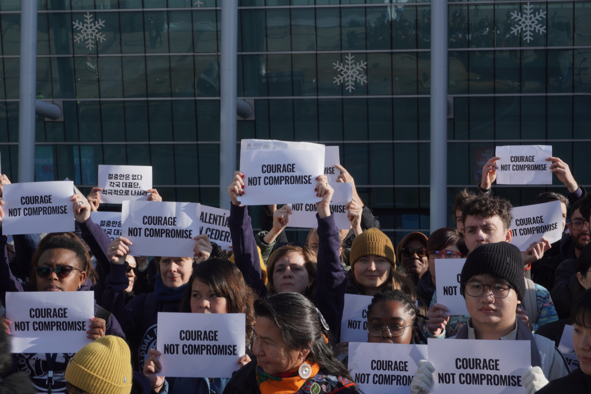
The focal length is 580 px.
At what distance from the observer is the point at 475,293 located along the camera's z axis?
112 inches

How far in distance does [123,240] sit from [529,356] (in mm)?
2597

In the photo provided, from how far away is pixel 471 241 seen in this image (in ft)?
12.5

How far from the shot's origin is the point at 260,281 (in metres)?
4.00

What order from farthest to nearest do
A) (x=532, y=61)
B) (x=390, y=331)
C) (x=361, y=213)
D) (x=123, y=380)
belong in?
(x=532, y=61) > (x=361, y=213) > (x=390, y=331) > (x=123, y=380)

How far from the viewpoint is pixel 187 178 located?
17531mm

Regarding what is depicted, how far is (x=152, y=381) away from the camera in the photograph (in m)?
3.24

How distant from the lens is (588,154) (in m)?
16.4

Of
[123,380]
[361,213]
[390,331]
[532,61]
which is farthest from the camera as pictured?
[532,61]

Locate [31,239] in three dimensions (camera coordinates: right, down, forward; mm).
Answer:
(-2250, 358, 4941)

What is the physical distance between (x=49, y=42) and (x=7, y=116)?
263 cm

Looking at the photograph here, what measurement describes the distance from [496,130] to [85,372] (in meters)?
15.7

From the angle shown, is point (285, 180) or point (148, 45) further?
point (148, 45)

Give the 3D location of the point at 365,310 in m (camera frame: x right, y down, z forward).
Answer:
(0.46, 0.73, 3.76)

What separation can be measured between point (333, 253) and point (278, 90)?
13940 millimetres

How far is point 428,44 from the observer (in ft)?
54.2

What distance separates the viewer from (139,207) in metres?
4.23

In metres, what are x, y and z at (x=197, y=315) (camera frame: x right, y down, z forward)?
(-0.56, 0.68, 3.31)

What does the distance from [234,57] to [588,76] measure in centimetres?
991

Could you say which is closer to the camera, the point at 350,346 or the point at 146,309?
the point at 350,346

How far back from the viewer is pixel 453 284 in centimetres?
367

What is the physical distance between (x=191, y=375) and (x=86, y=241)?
142cm

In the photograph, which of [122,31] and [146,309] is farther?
[122,31]
